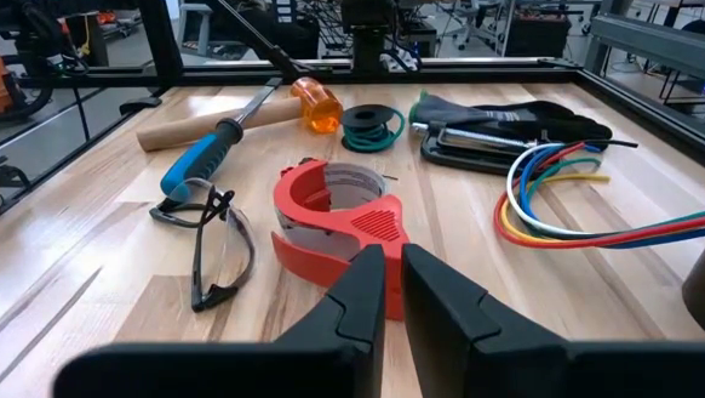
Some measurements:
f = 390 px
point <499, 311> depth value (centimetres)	6.7
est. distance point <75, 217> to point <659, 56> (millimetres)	1936
